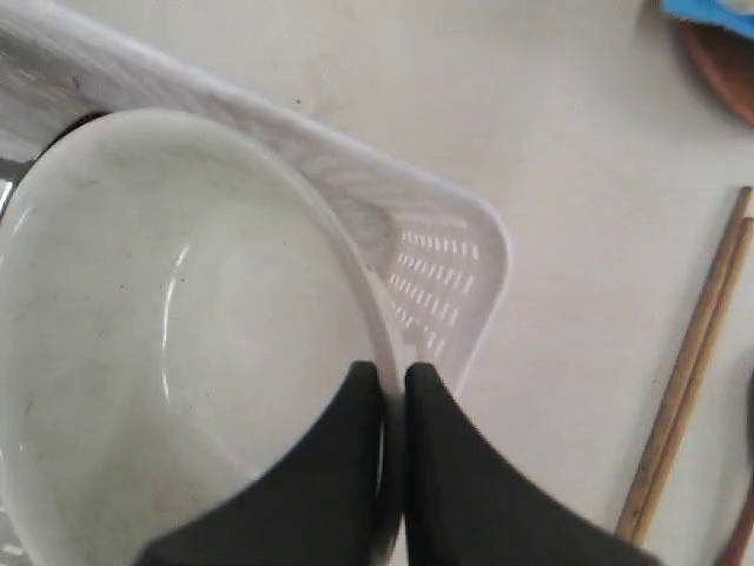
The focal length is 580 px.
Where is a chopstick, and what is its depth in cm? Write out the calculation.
Pixel: (705, 324)
Opposite edges: (676, 360), (705, 371)
Size in pixels = sqrt((705 - 676)^2 + (371 - 360)^2) = 31 px
Physical size: about 1.4 cm
Distance = focal length * physical size / size in pixels = 580 * 1.4 / 31 = 26.2 cm
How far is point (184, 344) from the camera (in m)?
0.178
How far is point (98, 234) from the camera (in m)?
0.157
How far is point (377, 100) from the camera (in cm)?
22.6
